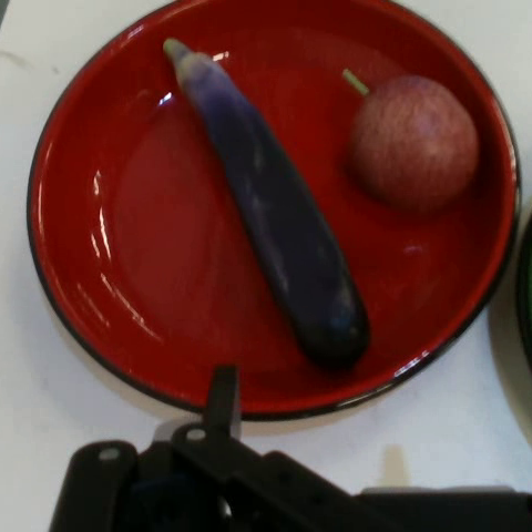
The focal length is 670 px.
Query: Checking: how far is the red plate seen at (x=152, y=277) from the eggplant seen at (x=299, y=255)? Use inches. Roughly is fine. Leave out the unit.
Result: 4
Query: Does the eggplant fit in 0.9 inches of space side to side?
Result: no
